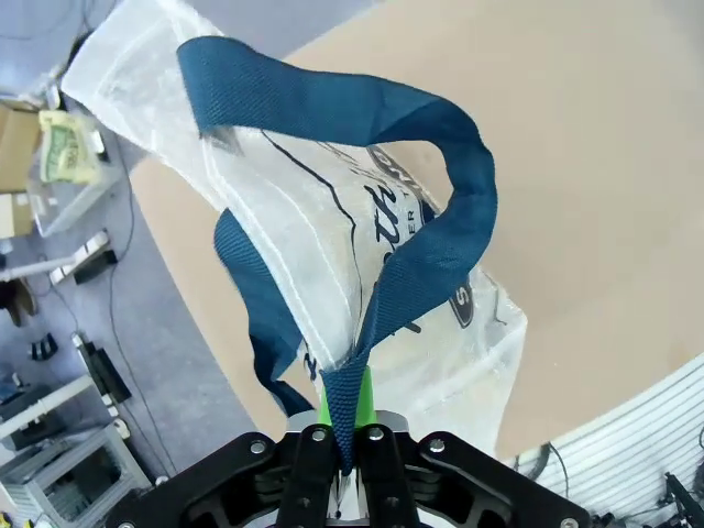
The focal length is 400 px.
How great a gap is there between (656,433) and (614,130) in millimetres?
508

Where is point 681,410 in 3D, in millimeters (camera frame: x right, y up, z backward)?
(555, -217, -500)

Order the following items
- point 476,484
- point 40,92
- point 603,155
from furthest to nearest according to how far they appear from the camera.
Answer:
point 40,92
point 603,155
point 476,484

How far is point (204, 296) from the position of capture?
1.652ft

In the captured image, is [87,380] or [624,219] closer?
[624,219]

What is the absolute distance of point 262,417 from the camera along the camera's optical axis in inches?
20.97

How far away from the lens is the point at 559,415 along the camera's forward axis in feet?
1.55

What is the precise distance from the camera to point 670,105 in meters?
0.35

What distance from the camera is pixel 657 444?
0.52 metres

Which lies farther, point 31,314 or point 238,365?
point 31,314

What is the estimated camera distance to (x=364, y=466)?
0.09 meters

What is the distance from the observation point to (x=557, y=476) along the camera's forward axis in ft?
1.93

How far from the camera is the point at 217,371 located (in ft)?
4.98

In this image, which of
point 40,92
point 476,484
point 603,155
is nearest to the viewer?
point 476,484

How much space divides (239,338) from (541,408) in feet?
1.36

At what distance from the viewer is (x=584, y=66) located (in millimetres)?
369

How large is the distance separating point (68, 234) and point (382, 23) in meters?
1.83

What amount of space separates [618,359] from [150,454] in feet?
6.77

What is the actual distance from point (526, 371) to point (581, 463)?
279 millimetres

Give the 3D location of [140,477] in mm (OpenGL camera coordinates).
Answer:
(-1149, -1008, -1690)

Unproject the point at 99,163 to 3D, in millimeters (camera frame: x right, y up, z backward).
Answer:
(-1100, 516, -1376)

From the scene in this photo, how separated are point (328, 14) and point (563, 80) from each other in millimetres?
929

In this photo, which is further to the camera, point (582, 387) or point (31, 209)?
point (31, 209)
